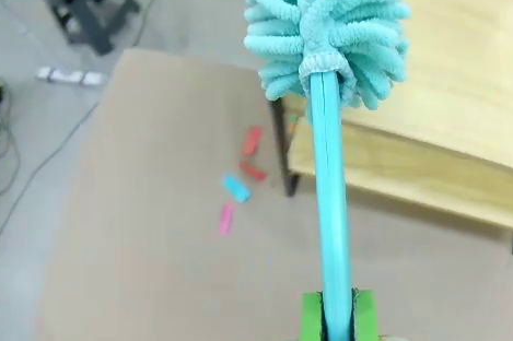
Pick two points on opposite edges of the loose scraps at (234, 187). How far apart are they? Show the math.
True span ≈ 5.3 cm
Edges: (224, 177), (247, 199)
Apparent span = √((247 − 224)² + (199 − 177)²) = 32 px
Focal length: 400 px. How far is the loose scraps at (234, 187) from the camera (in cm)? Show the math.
Distance from the camera = focal length × true span ÷ apparent span = 400 × 5.3 ÷ 32 = 66.2 cm
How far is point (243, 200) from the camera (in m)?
0.630
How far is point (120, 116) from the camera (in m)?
0.657
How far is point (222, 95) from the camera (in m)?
0.667
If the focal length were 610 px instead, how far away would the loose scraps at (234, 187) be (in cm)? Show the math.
Distance from the camera = focal length × true span ÷ apparent span = 610 × 5.3 ÷ 32 = 101.0 cm
